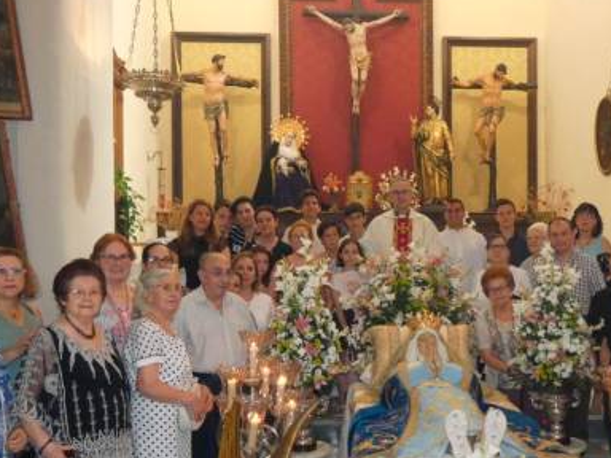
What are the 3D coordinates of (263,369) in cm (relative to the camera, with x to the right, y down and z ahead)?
(-19, 64, 455)

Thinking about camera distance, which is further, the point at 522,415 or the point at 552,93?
the point at 552,93

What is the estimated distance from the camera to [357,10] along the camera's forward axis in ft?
50.6

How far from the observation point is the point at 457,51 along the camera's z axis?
15.6 meters

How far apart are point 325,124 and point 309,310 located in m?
9.38

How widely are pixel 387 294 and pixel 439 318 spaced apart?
0.55 meters

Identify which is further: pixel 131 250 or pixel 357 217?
pixel 357 217

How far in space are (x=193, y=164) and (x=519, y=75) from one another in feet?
17.1

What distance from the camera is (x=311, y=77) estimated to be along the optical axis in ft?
51.1

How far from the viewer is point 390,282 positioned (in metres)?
6.73

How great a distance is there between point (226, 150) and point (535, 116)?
4.75 meters

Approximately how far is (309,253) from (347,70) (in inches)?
339

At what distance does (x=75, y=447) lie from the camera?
4.50 m

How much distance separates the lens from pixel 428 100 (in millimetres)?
15083

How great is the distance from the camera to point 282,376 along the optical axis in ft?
15.1

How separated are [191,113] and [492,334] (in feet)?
31.2

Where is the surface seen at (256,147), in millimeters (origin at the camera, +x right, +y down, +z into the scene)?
(-729, -1246, 15420)

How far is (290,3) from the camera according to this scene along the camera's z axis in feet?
51.2

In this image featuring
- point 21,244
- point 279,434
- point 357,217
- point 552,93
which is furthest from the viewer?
point 552,93

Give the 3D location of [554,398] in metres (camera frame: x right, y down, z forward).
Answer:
(1.50, 1.02, 5.86)

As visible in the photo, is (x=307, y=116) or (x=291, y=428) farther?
(x=307, y=116)

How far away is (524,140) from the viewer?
50.4 feet

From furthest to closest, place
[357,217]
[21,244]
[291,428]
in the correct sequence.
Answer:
[357,217], [21,244], [291,428]
